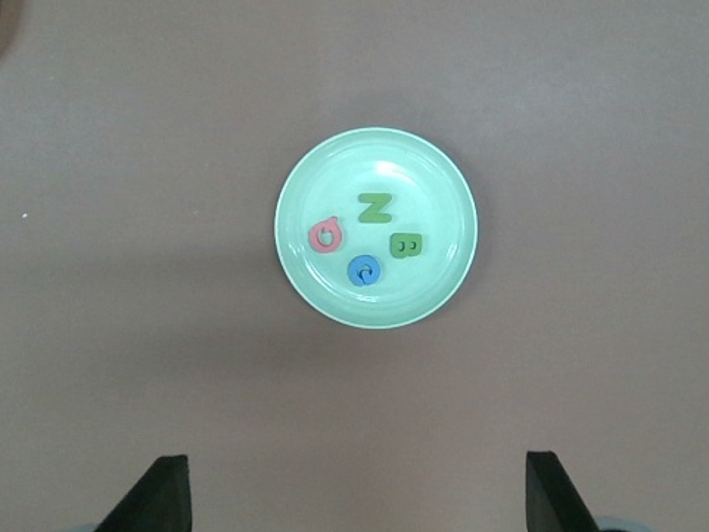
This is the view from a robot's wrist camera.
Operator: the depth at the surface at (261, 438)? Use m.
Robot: approx. 0.633 meters
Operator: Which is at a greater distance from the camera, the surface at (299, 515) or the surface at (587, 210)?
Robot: the surface at (299, 515)
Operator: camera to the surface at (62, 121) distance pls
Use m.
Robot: approx. 0.593 meters
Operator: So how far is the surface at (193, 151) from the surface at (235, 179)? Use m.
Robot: approx. 0.050 meters
